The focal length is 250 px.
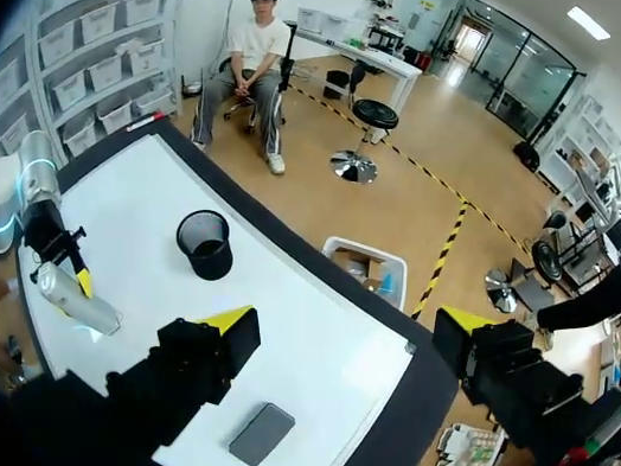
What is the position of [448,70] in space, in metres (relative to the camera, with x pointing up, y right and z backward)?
(3.829, 3.133, -4.278)

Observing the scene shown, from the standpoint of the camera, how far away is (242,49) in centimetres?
146.6

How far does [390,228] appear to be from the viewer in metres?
1.605

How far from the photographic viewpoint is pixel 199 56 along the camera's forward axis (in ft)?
6.309

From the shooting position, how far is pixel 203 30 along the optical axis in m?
1.703

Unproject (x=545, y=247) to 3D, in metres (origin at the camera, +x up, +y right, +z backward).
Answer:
(-0.121, 1.525, -1.091)

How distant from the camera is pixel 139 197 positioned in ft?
1.594

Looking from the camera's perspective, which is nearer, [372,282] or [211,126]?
[372,282]

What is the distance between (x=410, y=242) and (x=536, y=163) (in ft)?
11.721

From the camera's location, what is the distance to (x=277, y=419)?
0.285m

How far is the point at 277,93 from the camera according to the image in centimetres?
144.7

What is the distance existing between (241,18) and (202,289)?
270.2 cm

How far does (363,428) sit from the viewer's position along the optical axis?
315 mm

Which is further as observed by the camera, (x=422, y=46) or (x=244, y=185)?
(x=422, y=46)

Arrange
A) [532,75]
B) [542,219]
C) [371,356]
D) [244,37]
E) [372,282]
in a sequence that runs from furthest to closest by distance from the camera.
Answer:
[532,75], [542,219], [244,37], [372,282], [371,356]

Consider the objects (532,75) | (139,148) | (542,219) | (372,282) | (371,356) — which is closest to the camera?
(371,356)

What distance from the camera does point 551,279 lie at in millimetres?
961

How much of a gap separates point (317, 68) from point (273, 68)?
2.016 m

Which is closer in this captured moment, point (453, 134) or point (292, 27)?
point (292, 27)

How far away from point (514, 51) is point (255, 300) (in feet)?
21.592

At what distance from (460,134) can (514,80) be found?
3263 millimetres

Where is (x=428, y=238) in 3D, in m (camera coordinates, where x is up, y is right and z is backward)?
(-0.048, 0.823, -1.616)

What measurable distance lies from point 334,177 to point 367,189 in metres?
0.260
